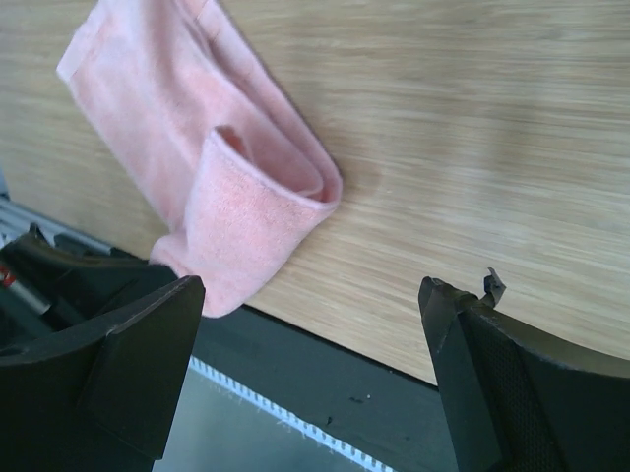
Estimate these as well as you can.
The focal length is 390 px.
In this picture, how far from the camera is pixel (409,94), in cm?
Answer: 23.6
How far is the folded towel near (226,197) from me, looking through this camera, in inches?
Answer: 10.6
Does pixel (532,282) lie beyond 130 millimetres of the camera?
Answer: yes
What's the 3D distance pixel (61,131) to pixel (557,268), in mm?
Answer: 530
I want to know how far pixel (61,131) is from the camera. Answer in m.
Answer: 0.463
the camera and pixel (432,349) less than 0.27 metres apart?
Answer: yes
